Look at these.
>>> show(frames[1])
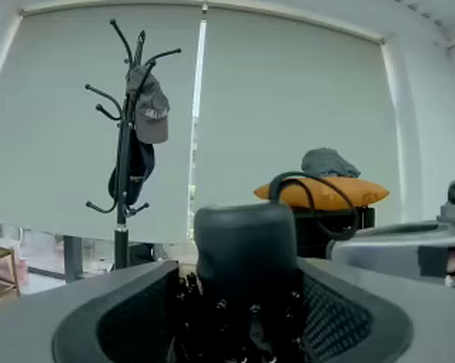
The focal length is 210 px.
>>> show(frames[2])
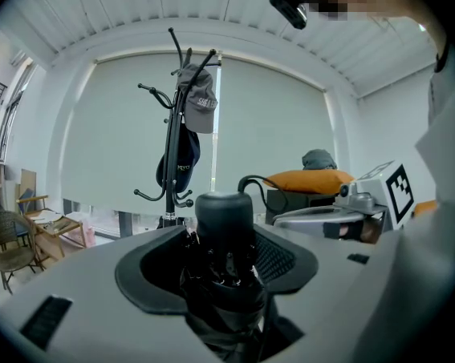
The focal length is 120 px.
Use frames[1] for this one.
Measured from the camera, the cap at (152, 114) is 0.7 m away.
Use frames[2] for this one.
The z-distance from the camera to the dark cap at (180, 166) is 0.5 m.
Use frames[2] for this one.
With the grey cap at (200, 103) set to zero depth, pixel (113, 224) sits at 0.6 m.
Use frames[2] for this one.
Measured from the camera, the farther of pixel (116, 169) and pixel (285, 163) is pixel (285, 163).
